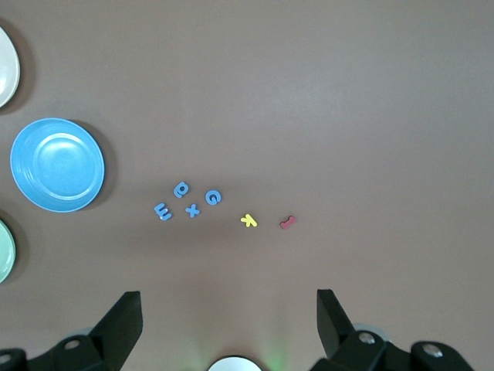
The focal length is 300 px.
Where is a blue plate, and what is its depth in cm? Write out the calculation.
Position in the image: (57, 165)
Opposite edges: (57, 118), (57, 211)
Span in pixels = 211 - 118 = 93 px
Actual span: about 19.6 cm
Distance from the camera = focal length * actual span / span in pixels = 300 * 19.6 / 93 = 63.2 cm
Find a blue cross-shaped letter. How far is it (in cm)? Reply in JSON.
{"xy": [191, 210], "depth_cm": 65.1}
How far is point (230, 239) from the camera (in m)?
0.67
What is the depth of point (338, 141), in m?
0.62
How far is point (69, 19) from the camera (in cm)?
59.4
